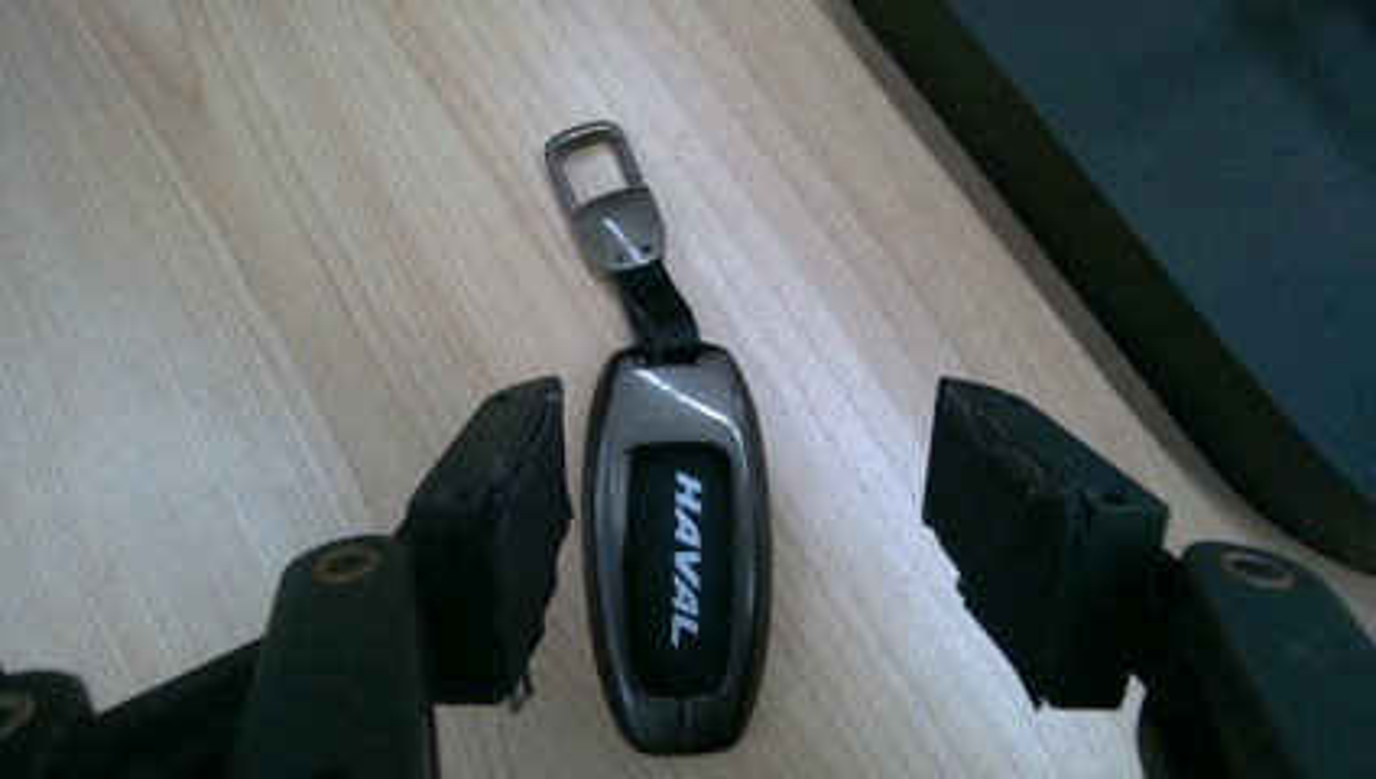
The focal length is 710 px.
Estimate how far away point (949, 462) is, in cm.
9.4
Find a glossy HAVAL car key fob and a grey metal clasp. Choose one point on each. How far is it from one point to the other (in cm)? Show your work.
Glossy HAVAL car key fob: at (676, 485), depth ~ 15.3 cm
Grey metal clasp: at (618, 222), depth ~ 17.3 cm
Gap across the image ~ 6.3 cm
Depth gap = 17.3 - 15.3 = 2.0 cm
Total distance = sqrt(gap across the image**2 + depth gap**2) = sqrt(6.3**2 + 2.0**2) = 6.6 cm
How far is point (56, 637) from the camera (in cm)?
16.4
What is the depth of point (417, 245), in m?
0.18
